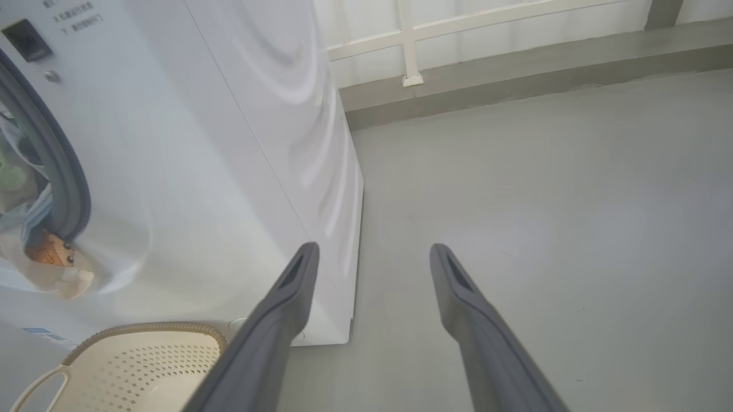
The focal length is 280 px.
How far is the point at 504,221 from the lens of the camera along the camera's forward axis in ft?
1.79

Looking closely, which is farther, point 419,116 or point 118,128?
point 419,116

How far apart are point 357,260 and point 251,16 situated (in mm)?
414

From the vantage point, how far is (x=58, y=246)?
0.938ft

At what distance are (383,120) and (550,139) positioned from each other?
1.680 feet

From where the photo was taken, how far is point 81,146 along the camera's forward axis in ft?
0.71

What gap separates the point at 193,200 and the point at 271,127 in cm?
10.1

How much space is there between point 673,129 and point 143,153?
3.207ft

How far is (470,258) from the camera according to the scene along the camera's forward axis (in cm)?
50.3

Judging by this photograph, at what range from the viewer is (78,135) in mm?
208

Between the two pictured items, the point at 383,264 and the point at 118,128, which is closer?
the point at 118,128

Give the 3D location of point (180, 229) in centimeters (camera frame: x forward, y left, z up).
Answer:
(24.9, 16.7, 0.1)

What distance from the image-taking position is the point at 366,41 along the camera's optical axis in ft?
3.04

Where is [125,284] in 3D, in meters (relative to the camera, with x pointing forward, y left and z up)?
(0.330, 0.289, -0.065)

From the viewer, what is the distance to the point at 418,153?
0.81 meters

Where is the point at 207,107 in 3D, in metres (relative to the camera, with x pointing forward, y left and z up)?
(0.187, 0.107, 0.083)

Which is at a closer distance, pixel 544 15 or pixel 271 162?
pixel 271 162

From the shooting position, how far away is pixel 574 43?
37.24 inches

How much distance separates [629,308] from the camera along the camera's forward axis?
0.38 m

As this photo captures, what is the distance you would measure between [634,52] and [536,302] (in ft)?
3.06

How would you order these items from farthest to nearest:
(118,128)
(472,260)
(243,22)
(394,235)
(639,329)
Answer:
(394,235)
(472,260)
(639,329)
(243,22)
(118,128)

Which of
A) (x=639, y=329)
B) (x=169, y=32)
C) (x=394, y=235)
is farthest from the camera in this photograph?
(x=394, y=235)

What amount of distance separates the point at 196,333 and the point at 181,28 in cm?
36.1
